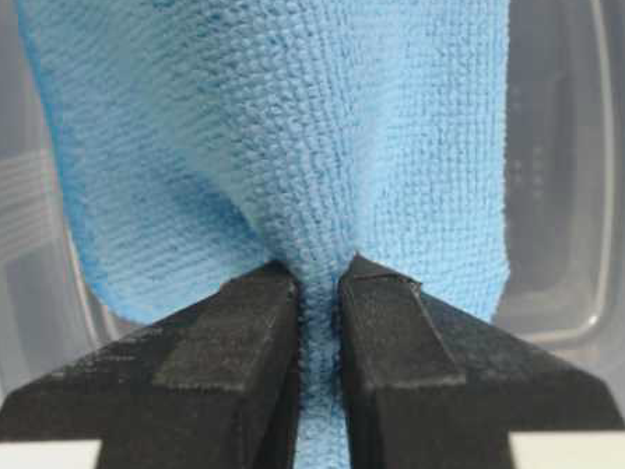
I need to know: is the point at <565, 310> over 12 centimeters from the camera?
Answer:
yes
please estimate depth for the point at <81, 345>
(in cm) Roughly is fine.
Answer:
30 centimeters
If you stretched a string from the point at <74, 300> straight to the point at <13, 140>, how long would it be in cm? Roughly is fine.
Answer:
6 centimeters
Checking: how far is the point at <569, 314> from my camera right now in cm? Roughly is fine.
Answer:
30 centimeters
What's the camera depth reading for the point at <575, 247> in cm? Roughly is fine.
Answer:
29 centimeters
